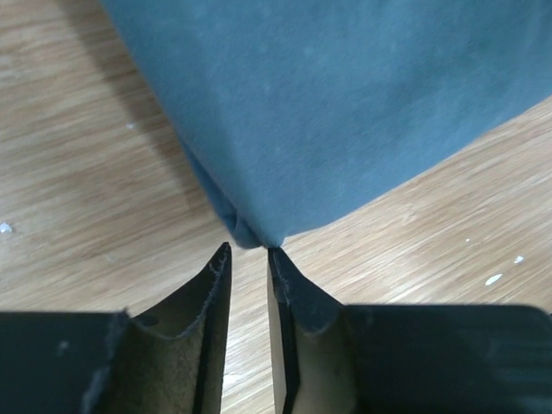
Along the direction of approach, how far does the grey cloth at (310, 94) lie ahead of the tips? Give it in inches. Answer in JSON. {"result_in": 1.2}
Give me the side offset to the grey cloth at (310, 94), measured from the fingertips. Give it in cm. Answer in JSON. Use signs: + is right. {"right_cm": 2.2}
